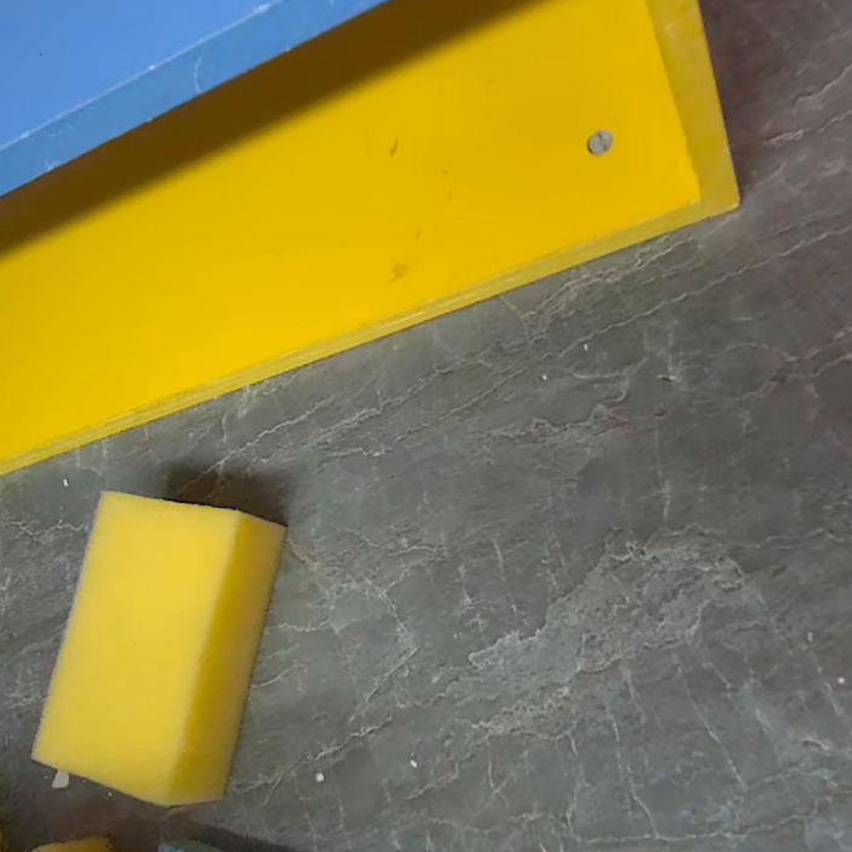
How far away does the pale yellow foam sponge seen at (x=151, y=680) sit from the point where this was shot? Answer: 29 cm.
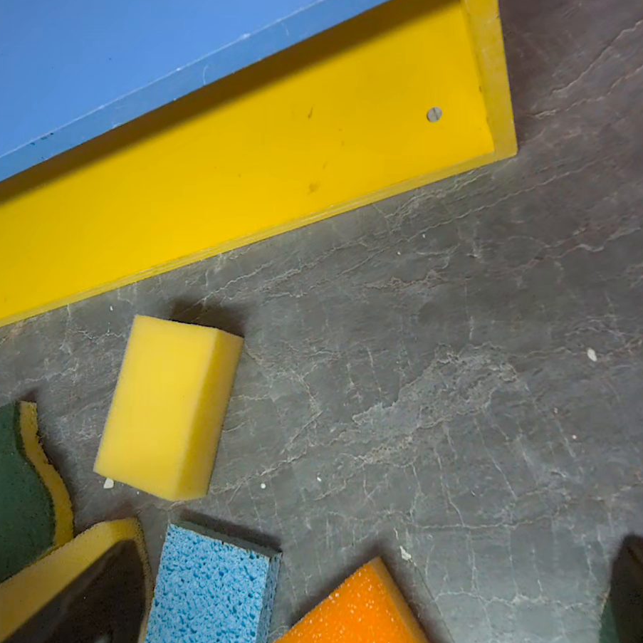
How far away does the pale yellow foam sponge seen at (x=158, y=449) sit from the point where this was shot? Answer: 29 cm.
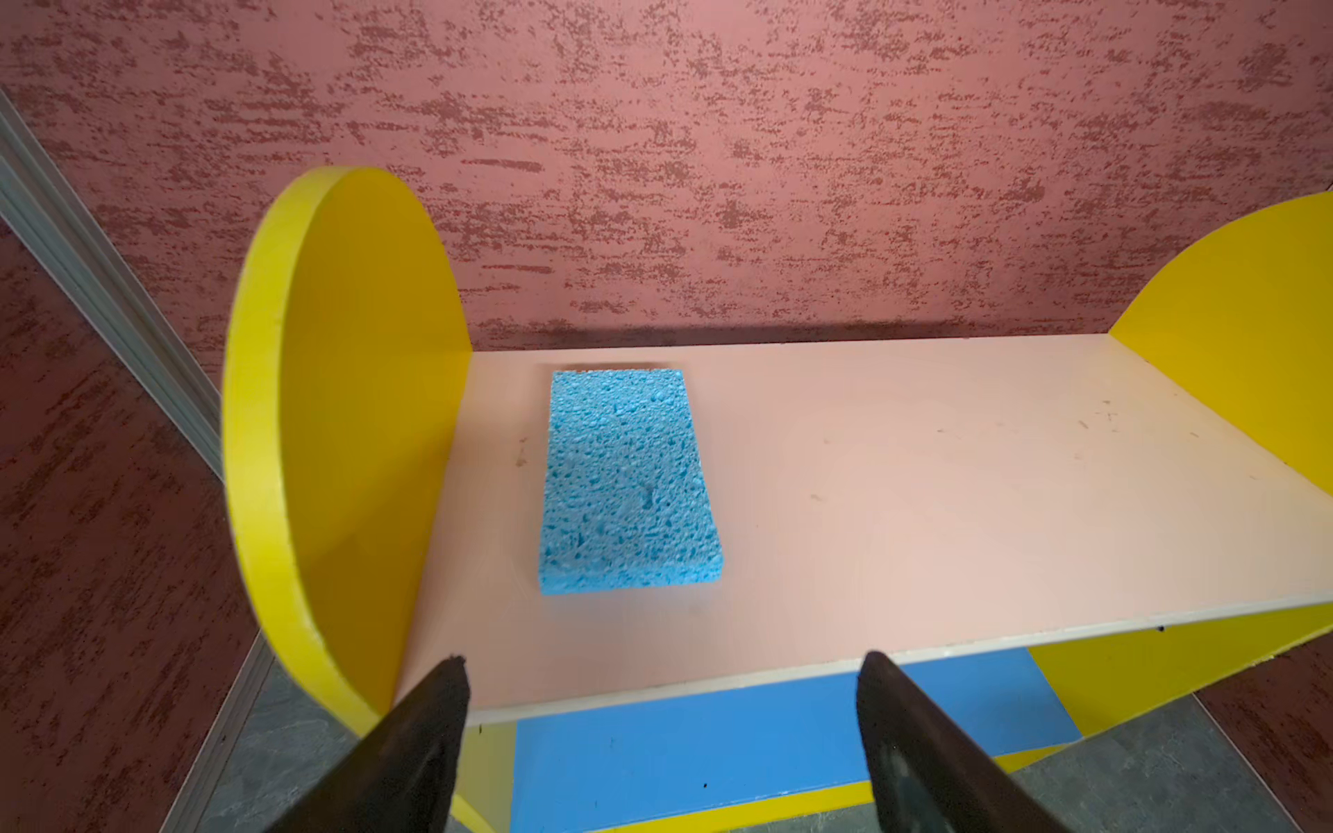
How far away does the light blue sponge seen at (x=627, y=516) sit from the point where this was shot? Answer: 21 cm.
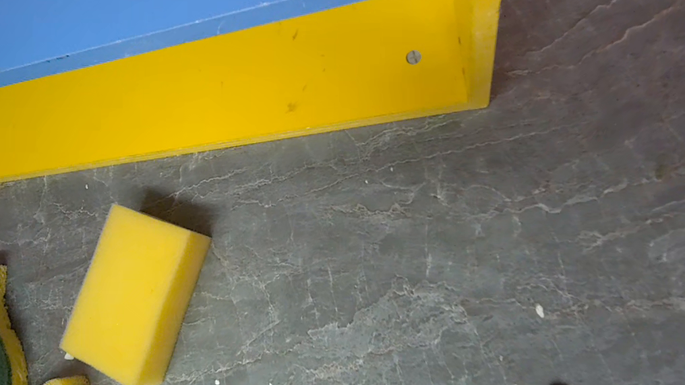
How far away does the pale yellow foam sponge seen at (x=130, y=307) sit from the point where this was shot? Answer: 30 cm.
